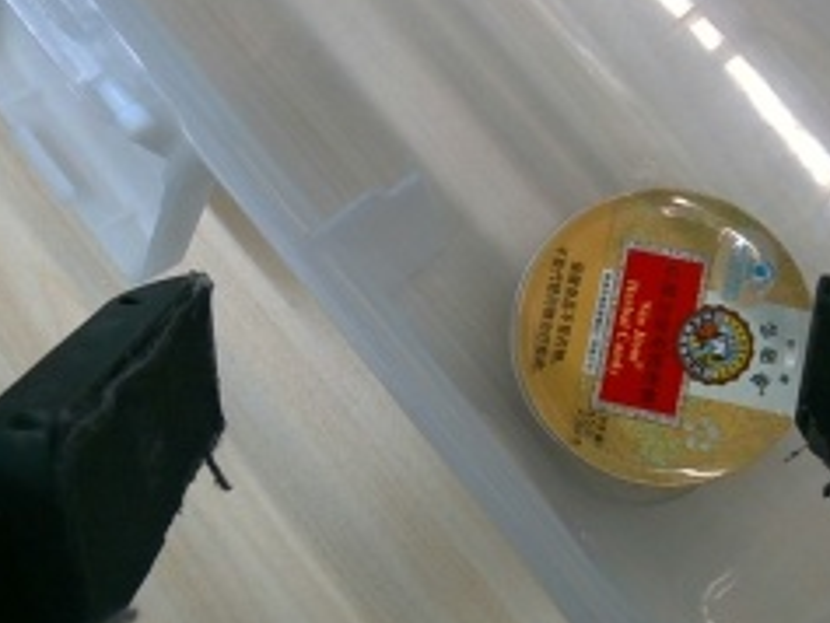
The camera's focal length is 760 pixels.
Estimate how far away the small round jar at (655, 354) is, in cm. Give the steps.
Physical span ≈ 6.7 cm
Edge pixels: (635, 481), (681, 195)
Span in pixels = √((681 - 635)² + (481 - 195)²) = 290 px
Distance = focal length · physical span / span in pixels = 760 · 6.7 / 290 = 17.6 cm
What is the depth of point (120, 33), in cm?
11.9
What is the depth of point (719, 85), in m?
0.207
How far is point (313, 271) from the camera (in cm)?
20.7
